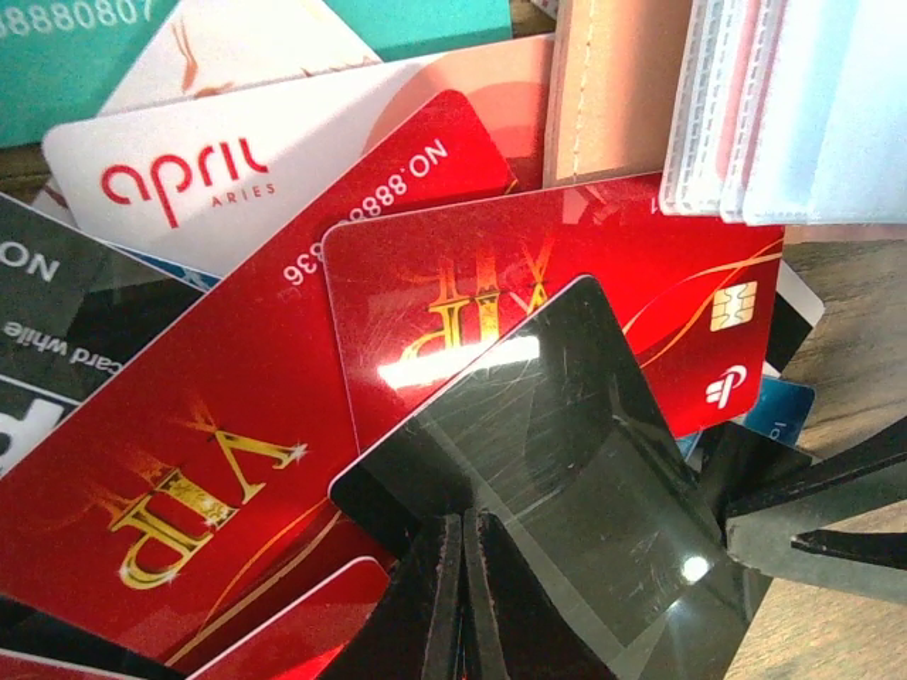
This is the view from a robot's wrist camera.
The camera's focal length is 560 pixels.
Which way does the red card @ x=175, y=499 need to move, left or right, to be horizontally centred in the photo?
Right.

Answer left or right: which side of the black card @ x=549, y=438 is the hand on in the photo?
Left.

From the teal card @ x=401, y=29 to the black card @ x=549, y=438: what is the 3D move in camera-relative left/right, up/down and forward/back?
24 millimeters right / 60 millimeters down / 20 millimeters forward.

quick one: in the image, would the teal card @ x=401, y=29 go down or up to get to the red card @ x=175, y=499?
Down.

